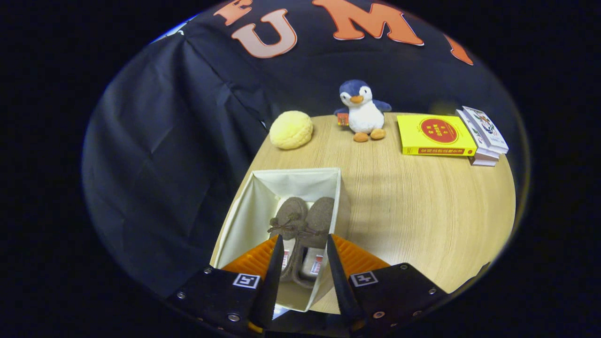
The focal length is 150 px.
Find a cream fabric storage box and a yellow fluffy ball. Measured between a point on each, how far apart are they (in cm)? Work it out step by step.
Cream fabric storage box: at (244, 211), depth: about 31.2 cm
Yellow fluffy ball: at (291, 130), depth: about 52.8 cm
Offset across the image: about 28.6 cm
Depth offset = 52.8 - 31.2 = 21.6 cm
Distance = sqrt(offset across the image^2 + depth offset^2) = sqrt(28.6^2 + 21.6^2) = 35.8 cm
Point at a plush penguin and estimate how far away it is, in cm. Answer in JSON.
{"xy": [361, 111], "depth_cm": 43.1}
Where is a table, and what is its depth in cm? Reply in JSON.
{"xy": [422, 211], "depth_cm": 29.3}
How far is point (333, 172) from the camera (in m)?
0.260
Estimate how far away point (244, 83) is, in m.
0.708
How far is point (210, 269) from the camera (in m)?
0.066
